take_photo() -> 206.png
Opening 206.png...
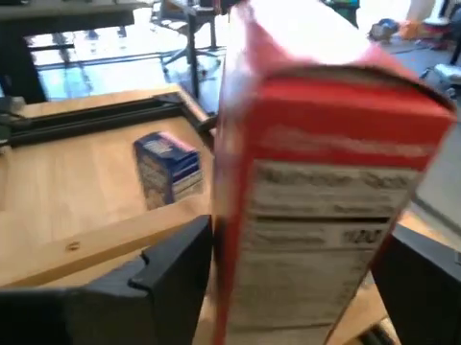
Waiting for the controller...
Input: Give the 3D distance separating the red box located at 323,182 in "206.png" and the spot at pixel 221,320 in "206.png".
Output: It's about 5.7 centimetres.
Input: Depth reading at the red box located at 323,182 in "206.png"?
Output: Roughly 6.3 centimetres.
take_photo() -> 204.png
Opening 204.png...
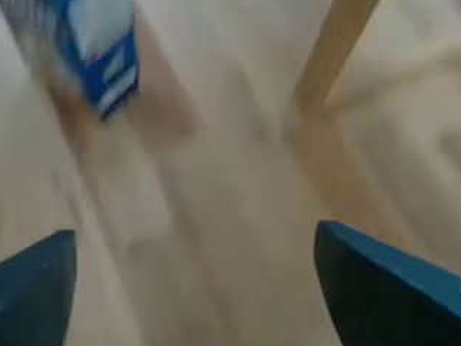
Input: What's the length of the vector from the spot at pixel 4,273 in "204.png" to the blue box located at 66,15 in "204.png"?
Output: It's about 17.5 centimetres.
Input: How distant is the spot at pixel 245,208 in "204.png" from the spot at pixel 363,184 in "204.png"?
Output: It's about 7.7 centimetres.
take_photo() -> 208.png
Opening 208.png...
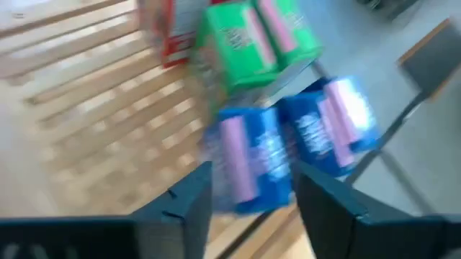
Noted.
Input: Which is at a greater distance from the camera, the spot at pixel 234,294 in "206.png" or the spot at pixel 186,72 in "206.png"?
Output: The spot at pixel 186,72 in "206.png" is further away.
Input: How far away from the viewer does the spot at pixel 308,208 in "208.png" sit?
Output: I'd say 8.7 centimetres.
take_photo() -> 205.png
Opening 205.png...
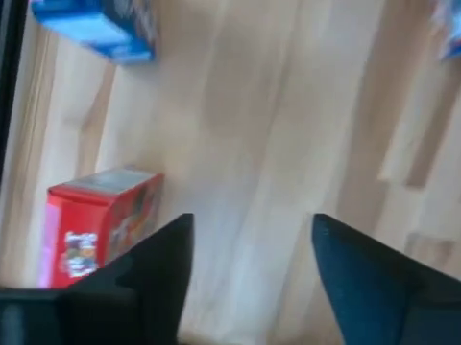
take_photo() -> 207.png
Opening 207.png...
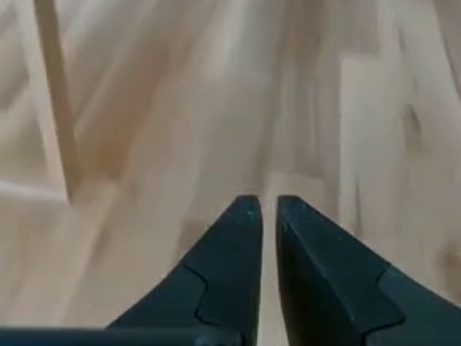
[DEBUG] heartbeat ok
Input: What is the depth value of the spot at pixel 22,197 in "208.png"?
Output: The spot at pixel 22,197 in "208.png" sits about 33.4 centimetres away.
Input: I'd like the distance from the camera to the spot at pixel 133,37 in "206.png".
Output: Roughly 347.2 centimetres.
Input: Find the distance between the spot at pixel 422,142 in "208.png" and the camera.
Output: 203.2 centimetres from the camera.
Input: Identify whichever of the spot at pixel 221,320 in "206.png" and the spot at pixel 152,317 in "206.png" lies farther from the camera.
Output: The spot at pixel 221,320 in "206.png" is the more distant one.
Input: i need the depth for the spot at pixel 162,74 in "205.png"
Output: Its depth is about 29.0 centimetres.
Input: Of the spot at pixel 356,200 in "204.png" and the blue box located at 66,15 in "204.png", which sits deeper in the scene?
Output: My answer is the spot at pixel 356,200 in "204.png".
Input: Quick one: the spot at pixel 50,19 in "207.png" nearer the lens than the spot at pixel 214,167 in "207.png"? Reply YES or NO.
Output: YES
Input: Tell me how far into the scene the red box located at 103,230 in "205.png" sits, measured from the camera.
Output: Roughly 18.5 centimetres.
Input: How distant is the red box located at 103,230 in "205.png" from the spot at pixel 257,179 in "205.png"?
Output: 15.3 centimetres or so.
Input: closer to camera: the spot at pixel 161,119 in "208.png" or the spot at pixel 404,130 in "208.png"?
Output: The spot at pixel 161,119 in "208.png" sits closer.
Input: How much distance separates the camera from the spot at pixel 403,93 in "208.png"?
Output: Depth: 216.3 centimetres.
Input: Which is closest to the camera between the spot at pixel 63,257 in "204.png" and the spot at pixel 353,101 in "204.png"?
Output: The spot at pixel 63,257 in "204.png" is nearer.
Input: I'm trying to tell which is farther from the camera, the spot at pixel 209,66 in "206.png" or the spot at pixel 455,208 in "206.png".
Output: The spot at pixel 209,66 in "206.png", I'd say.
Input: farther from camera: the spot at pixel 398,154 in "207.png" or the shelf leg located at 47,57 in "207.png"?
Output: Farther: the spot at pixel 398,154 in "207.png"
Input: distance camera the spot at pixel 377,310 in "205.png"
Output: That's 6.9 centimetres.
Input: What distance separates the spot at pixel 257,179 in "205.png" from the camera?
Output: Depth: 29.6 centimetres.
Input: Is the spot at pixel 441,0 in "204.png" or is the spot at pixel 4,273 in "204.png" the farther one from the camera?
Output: The spot at pixel 441,0 in "204.png", it's more distant.
